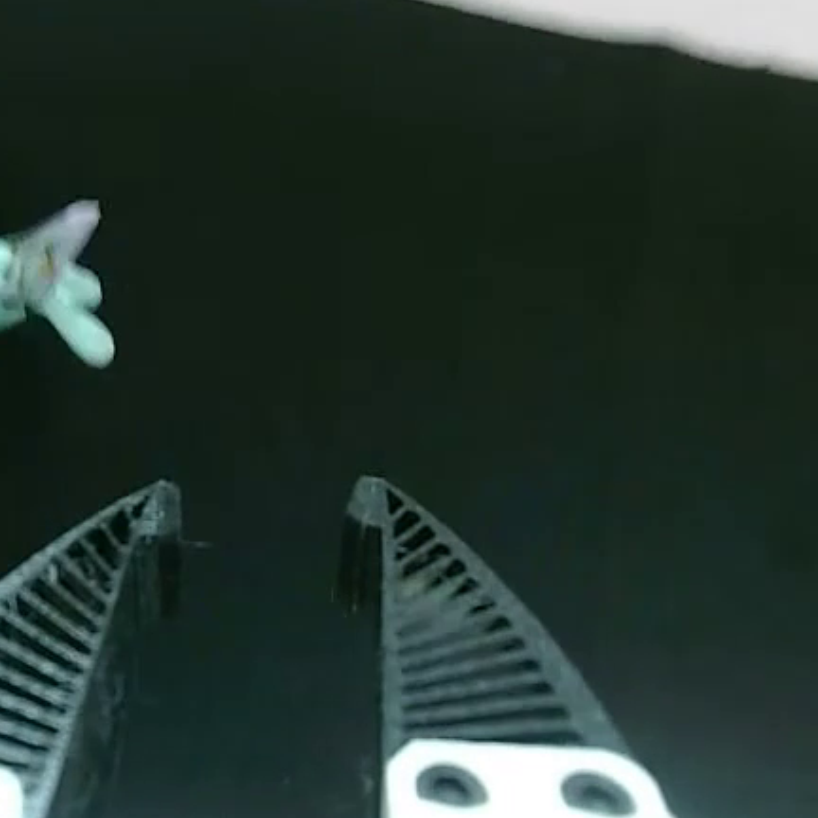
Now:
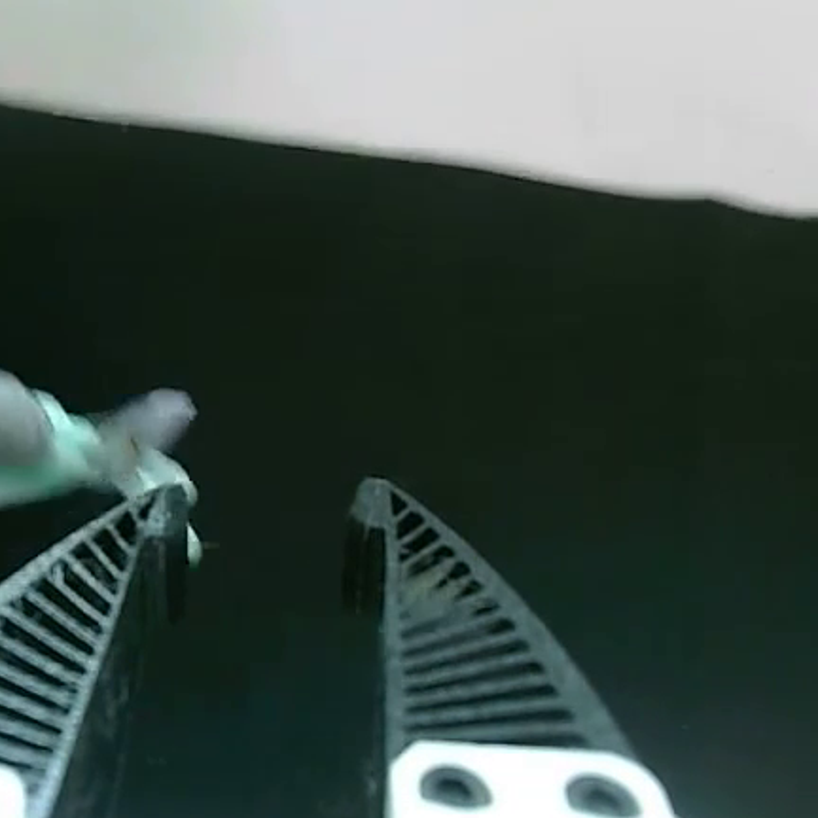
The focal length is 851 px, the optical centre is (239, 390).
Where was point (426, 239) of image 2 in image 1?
[368, 76]
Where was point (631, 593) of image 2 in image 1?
[544, 441]
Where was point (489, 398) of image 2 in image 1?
[422, 247]
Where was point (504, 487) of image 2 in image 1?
[430, 337]
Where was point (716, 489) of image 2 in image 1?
[637, 342]
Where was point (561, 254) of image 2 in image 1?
[506, 97]
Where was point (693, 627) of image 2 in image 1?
[601, 474]
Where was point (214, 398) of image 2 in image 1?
[140, 241]
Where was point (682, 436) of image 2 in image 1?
[609, 289]
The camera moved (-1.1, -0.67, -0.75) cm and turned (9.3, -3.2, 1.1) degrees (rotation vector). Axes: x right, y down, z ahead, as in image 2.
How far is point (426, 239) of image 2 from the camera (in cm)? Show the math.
Same point in image 1: (368, 76)
Lens distortion: small
Corrected for the turn = (368, 76) rotated by (-9.3, 3.2, -1.1) degrees = (406, 220)
Parallax in x = 406 - 426 = -20 px
Pixels from centre = 406 - 239 = 167 px
Depth = (focal length * move right - pixels from centre * move ahead) / parallax = (851 * (-1.1) - 167 * (-0.75)) / (-20) = (-936.1 - (-125.25)) / (-20) = -810.85 / (-20) = 40.5 cm
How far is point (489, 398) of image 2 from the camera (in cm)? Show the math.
Same point in image 1: (422, 247)
Lens distortion: small
Corrected for the turn = (422, 247) rotated by (-9.3, 3.2, -1.1) degrees = (468, 382)
Parallax in x = 468 - 489 = -21 px
Pixels from centre = 468 - 239 = 229 px
Depth = (focal length * move right - pixels from centre * move ahead) / parallax = (851 * (-1.1) - 229 * (-0.75)) / (-21) = (-936.1 - (-171.75)) / (-21) = -764.35 / (-21) = 36.4 cm
